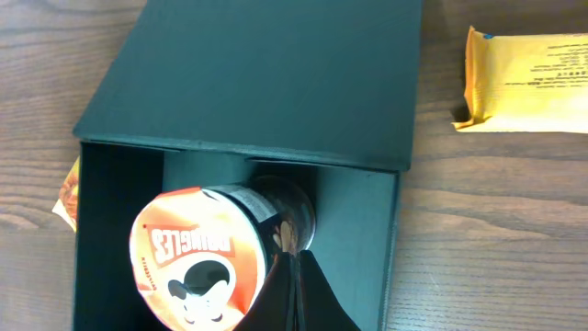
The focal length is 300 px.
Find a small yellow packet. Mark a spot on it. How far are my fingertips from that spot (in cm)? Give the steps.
Where the fingertips would meet: at (290, 273), depth ≈ 9.5 cm
Small yellow packet: at (525, 95), depth ≈ 16.0 cm
Ahead = object depth − fingertip depth = 16.0 − 9.5 = 6.5 cm
Right of the fingertips ≈ 12.8 cm
Down from the fingertips ≈ -7.2 cm
Total distance = √(ahead² + right² + down²) = √(6.5² + 12.8² + (-7.2)²) = 16.1 cm
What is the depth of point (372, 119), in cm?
13.9
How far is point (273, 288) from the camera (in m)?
0.069
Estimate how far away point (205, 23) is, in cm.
19.7
